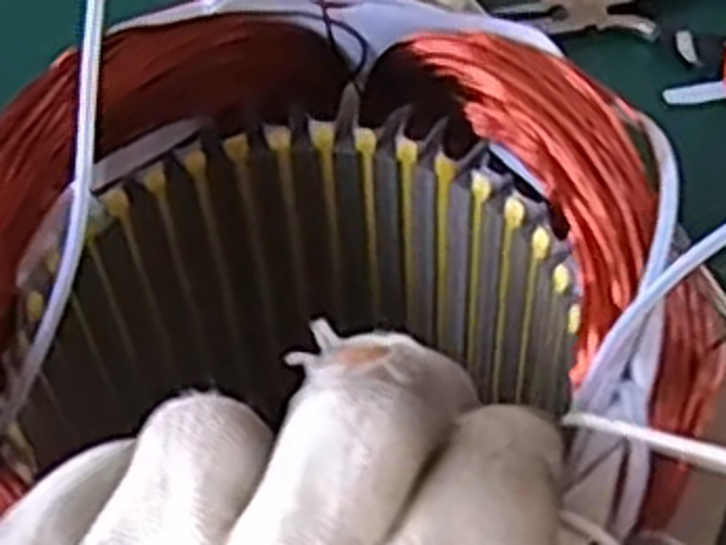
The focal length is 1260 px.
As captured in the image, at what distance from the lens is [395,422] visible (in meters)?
0.168

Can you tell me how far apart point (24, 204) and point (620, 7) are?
0.297 m

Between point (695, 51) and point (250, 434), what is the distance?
1.072 feet

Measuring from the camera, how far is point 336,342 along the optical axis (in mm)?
182

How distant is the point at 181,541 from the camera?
0.531ft

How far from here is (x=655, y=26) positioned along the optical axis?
457mm

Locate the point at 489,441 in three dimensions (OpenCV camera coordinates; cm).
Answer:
(1.7, 2.3, 17.2)

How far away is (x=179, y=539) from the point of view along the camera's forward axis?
0.532 ft

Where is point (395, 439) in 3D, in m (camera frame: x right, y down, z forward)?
(0.004, 0.022, 0.167)

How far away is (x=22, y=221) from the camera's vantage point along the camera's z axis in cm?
22.6

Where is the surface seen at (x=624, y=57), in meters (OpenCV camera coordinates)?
(0.097, -0.079, 0.458)

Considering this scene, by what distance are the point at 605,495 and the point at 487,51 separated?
0.301ft

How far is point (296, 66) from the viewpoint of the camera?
0.253 meters

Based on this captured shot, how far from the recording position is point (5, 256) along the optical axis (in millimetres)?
224

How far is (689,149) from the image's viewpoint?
1.458 feet
